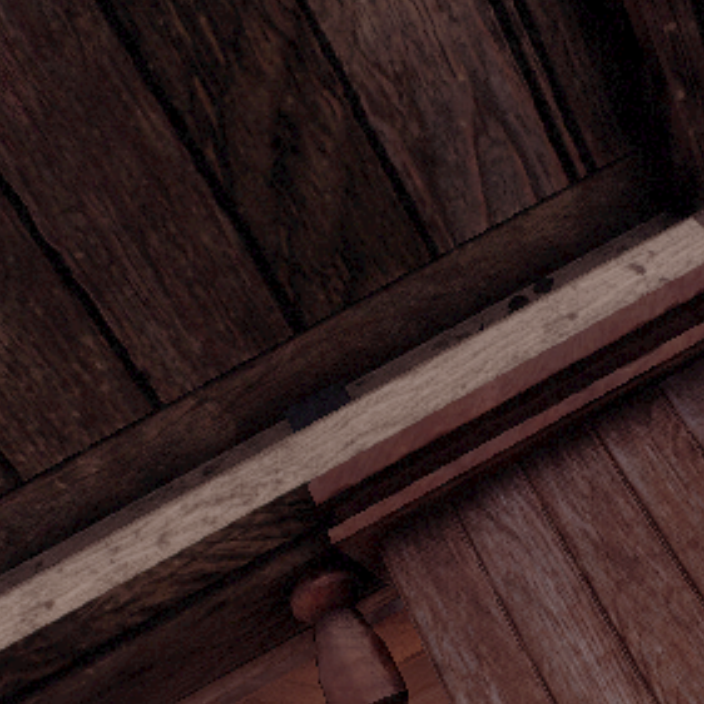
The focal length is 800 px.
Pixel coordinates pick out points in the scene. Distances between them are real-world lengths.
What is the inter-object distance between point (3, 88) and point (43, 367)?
0.78 metres

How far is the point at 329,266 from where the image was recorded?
100 inches

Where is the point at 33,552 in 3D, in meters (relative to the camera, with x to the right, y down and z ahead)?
(-0.98, 0.65, 2.72)

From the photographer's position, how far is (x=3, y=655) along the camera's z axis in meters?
2.39

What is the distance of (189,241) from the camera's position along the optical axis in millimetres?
2528

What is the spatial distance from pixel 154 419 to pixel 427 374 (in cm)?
89

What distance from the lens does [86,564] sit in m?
2.43

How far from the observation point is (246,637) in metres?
2.63

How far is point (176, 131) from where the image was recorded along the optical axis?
246 centimetres

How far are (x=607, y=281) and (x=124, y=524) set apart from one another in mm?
1688

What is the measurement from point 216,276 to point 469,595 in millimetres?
1215

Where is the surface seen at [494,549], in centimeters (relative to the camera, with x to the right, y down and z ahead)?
(40, 55, 213)

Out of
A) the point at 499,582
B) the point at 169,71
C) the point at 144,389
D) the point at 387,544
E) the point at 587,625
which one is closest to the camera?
the point at 587,625

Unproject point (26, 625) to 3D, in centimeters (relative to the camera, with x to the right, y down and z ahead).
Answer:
(-90, 79, 241)

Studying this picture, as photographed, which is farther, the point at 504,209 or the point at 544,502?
the point at 504,209

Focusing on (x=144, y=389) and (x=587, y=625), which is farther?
(x=144, y=389)

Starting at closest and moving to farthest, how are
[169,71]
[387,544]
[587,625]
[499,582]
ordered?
[587,625], [499,582], [387,544], [169,71]

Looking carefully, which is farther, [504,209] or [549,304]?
[504,209]

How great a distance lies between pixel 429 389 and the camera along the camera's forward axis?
7.63 feet

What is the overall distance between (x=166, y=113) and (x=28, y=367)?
0.86 metres

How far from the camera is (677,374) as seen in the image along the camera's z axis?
7.15 feet

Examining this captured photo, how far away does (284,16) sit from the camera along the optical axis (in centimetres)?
240

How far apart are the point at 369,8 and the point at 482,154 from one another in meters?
0.52
